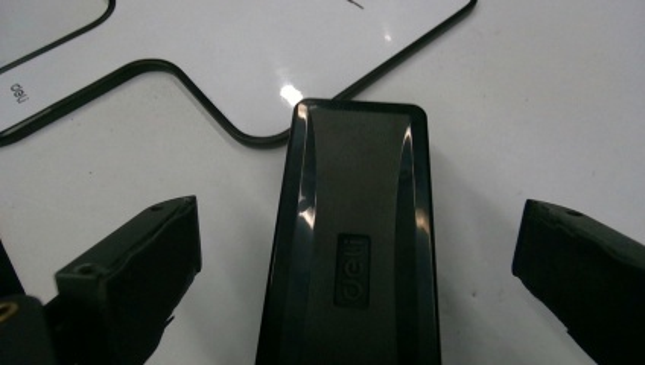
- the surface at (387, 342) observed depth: 8.6 centimetres
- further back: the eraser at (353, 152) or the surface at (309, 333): the eraser at (353, 152)
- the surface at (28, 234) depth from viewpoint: 12.9 centimetres
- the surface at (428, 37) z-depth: 16.8 centimetres
